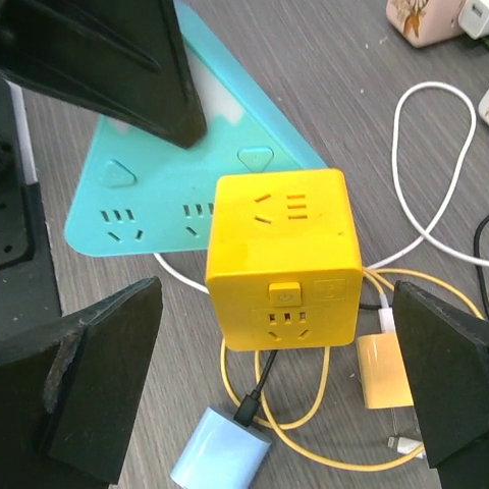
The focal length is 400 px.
The camera sees the yellow plug at pixel <285, 270> at a depth of 140 millimetres.
Width-wise, the yellow plug at pixel <285, 270> comes in at 55 millimetres.
